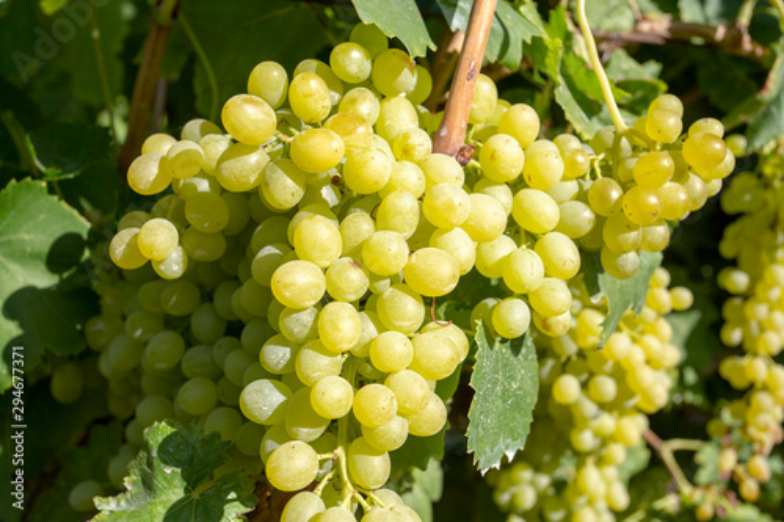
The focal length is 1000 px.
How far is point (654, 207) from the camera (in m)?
0.386
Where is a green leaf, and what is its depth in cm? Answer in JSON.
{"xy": [179, 482], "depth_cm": 38.8}
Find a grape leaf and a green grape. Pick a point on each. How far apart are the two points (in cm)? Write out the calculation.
Grape leaf: at (502, 398), depth: about 41.1 cm
Green grape: at (248, 119), depth: about 36.5 cm
Gap in the image plane: about 14.5 cm
Depth gap = 41.1 - 36.5 = 4.6 cm
Straight-line distance = sqrt(gap in the image plane^2 + depth gap^2) = sqrt(14.5^2 + 4.6^2) = 15.2 cm
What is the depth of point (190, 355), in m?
0.421
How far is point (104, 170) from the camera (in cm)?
54.5
